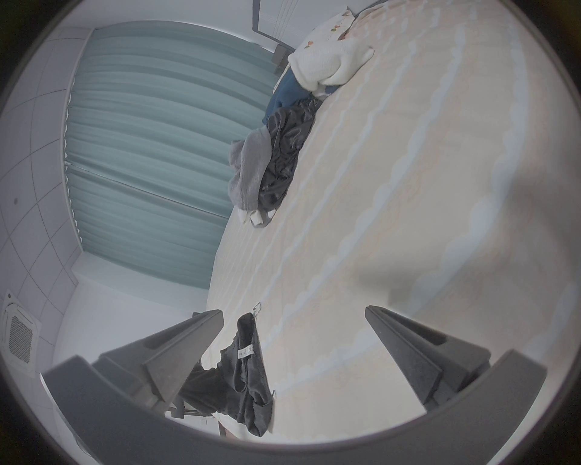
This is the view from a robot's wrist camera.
| depth separation pixel (251, 243) to pixel (263, 97) | 0.65 meters |
| depth separation pixel (262, 114) to pixel (157, 323) | 0.53 meters |
| depth separation pixel (310, 301) to pixel (192, 272) | 2.02 meters |
| pixel (310, 301) to pixel (263, 97) dist | 1.58 meters |
| distance from camera to pixel (348, 222) | 0.15 meters |
| direct distance pixel (157, 323)–pixel (251, 243) | 2.63 meters |
